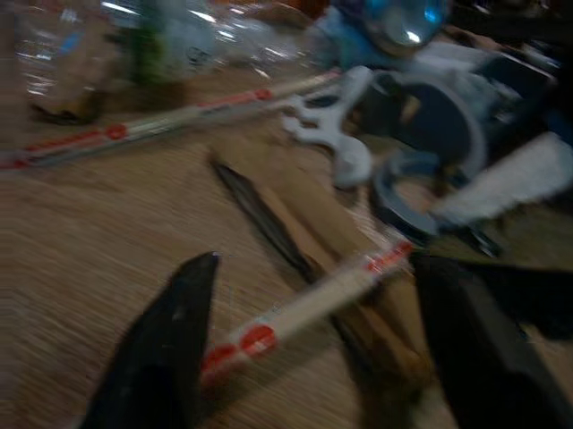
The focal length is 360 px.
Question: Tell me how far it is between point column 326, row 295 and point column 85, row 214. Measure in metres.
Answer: 0.100m

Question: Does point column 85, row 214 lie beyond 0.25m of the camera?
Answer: nope

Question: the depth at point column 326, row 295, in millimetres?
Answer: 122mm

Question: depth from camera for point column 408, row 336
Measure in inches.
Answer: 4.5in

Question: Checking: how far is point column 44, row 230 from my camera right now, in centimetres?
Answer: 13.7cm

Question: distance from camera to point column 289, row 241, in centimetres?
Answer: 14.2cm

